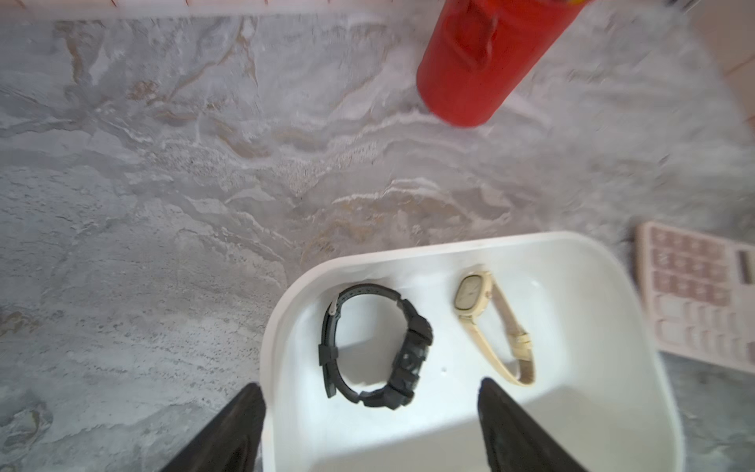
**Sideways, where's the watch @ (394, 395) compared to the fingertips, in centimetres?**
Right 1.4 centimetres

**How far does the arm still need to advance before the fingertips are even with the watch @ (394, 395), in centimetres?**
Roughly 3.8 centimetres

